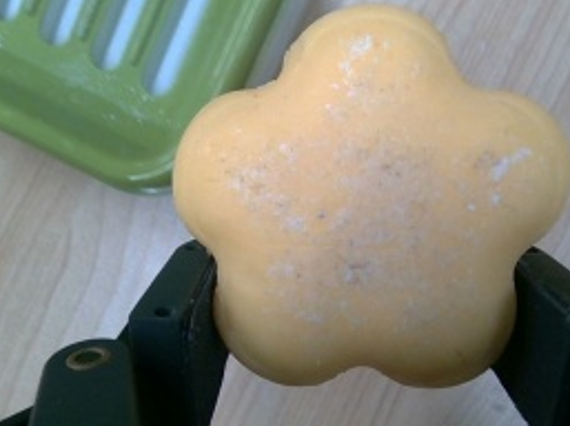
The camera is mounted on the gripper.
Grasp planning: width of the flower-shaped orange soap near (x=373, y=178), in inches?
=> It measures about 2.1 in.
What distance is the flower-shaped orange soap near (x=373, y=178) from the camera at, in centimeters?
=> 6.2 cm from the camera.
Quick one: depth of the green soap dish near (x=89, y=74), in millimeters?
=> Close to 140 mm.
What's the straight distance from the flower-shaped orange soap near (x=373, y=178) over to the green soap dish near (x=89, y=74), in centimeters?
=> I get 11.6 cm.
